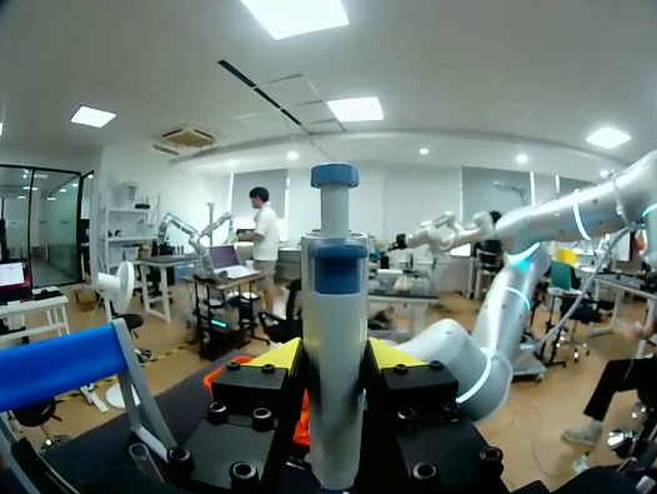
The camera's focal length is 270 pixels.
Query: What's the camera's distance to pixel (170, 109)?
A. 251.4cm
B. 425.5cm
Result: A.
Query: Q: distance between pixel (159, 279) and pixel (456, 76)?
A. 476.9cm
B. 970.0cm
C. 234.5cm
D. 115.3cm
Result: A.
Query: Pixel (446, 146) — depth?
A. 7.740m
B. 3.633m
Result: B.
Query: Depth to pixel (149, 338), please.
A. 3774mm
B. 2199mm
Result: B.
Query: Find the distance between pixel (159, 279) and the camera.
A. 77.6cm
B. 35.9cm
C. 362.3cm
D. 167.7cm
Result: C.
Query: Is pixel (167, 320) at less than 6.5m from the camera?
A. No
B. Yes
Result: B.
